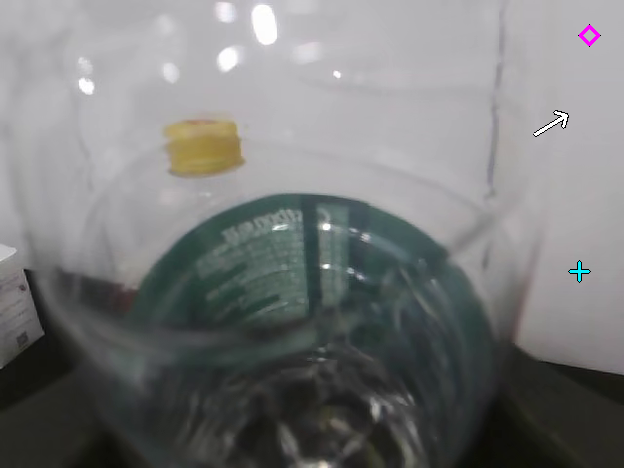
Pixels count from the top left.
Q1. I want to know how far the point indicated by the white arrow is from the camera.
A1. About 35.2 cm

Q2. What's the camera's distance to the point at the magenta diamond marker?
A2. About 33.0 cm

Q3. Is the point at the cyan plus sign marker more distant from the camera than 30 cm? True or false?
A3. True

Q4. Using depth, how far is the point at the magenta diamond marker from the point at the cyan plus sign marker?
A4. About 18.3 cm

